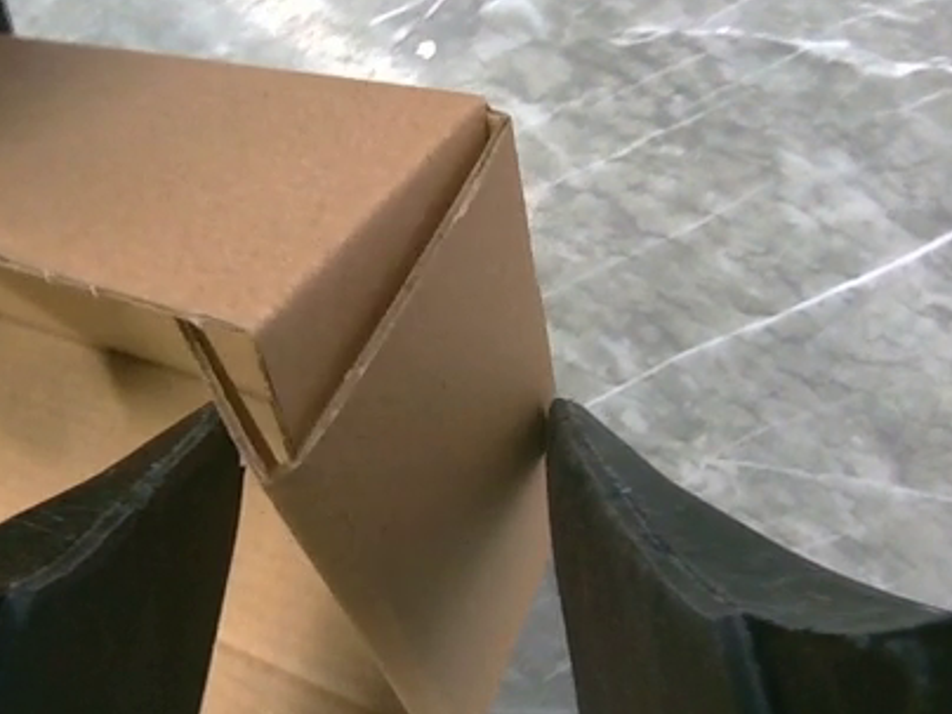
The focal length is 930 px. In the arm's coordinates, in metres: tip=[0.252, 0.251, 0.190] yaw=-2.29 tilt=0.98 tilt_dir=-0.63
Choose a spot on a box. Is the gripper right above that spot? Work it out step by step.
Box: at (114, 241)
Where the gripper would land: (390, 423)
Offset right in the picture ≈ -0.019 m
Offset up in the picture ≈ 0.020 m
Picture right, in the arm's axes = (cos(yaw), sin(yaw)) = (cos(-2.29), sin(-2.29)) = (-0.659, -0.752)
Picture up, in the arm's axes = (-sin(yaw), cos(yaw)) = (0.752, -0.659)
Move = offset right × picture right + offset up × picture up = -0.019 × (-0.659, -0.752) + 0.020 × (0.752, -0.659) = (0.028, 0.001) m
Target = tip + move = (0.252, 0.251) + (0.028, 0.001) = (0.280, 0.252) m
Distance to move = √(0.028² + 0.001²) = 0.028 m
Lined up (within 0.02 m)? 0.028 ≥ 0.02, so no
